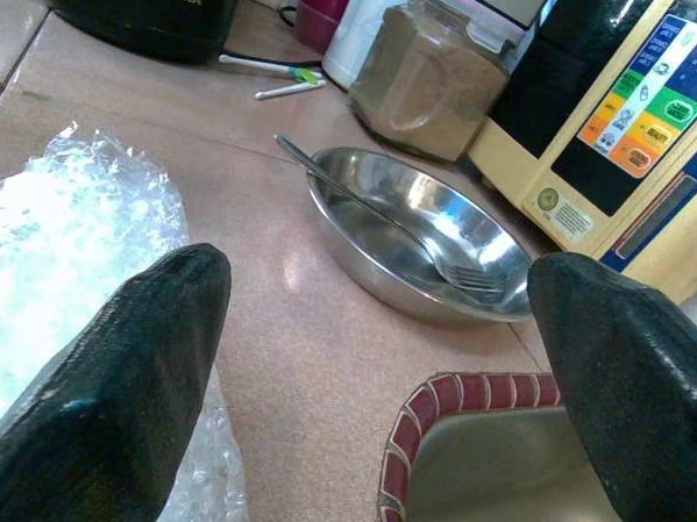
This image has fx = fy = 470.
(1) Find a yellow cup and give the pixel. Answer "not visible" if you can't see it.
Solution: not visible
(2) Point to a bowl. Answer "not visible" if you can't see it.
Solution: [420, 228]
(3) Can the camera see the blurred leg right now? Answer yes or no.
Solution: No.
